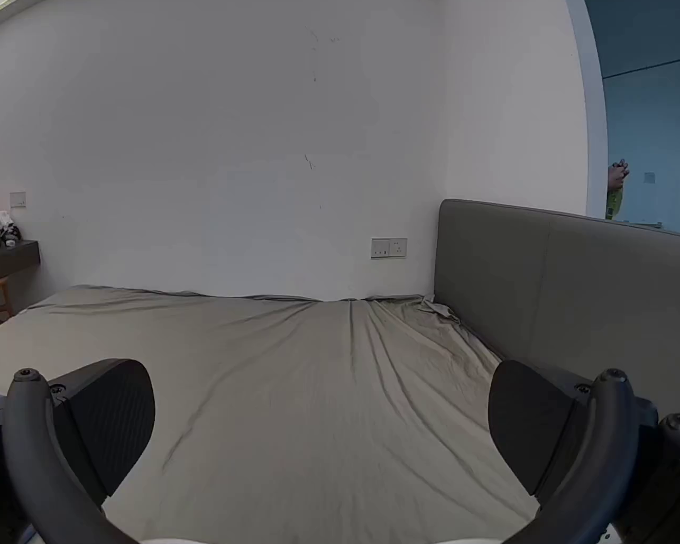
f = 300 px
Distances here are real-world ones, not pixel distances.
* **pixel [325, 62] to pixel [432, 424] dist:** 1.451 metres
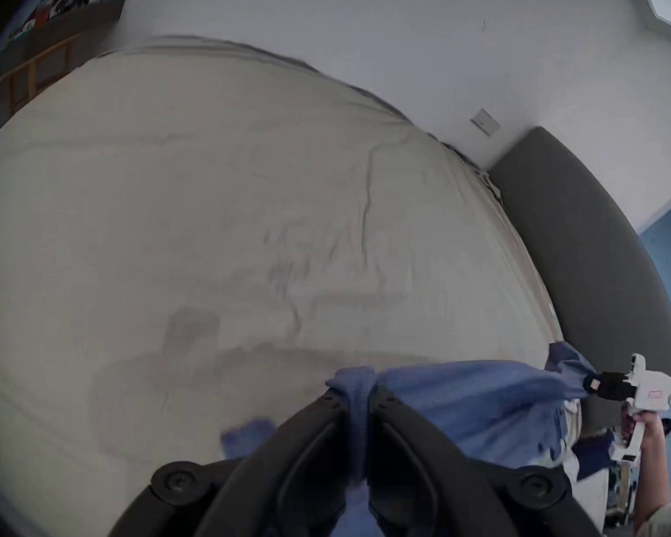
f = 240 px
* **pixel [545, 147] to pixel [367, 297] dist:** 1.371 metres
